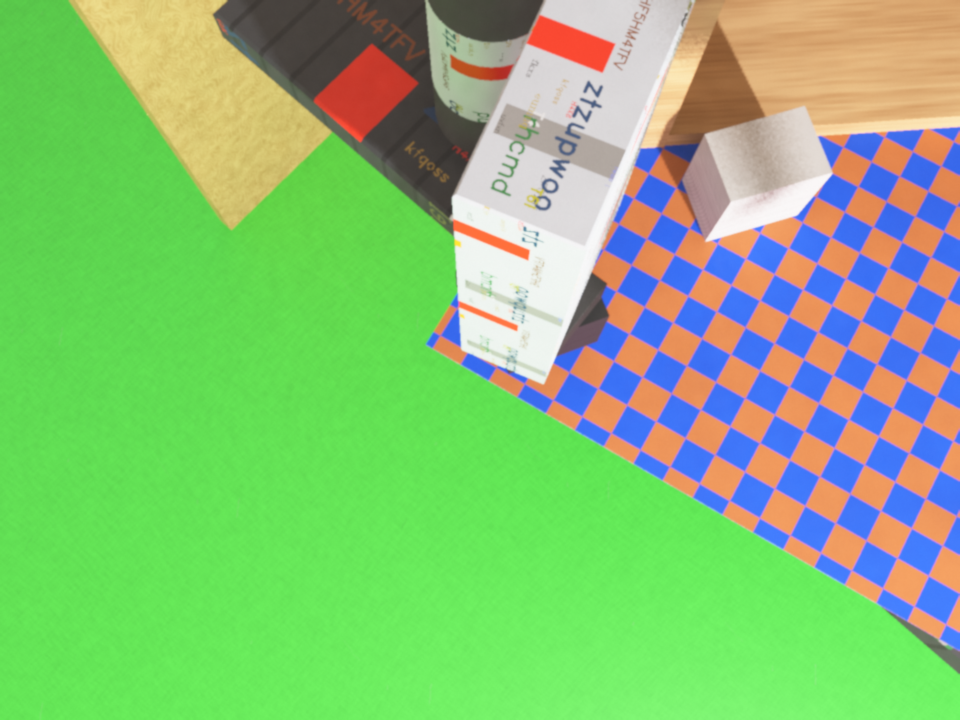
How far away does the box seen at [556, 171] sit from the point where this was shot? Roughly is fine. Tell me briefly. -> About 267 millimeters from the camera.
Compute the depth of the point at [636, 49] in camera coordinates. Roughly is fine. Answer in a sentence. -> It's about 275 millimeters away.
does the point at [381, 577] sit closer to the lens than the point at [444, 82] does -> no
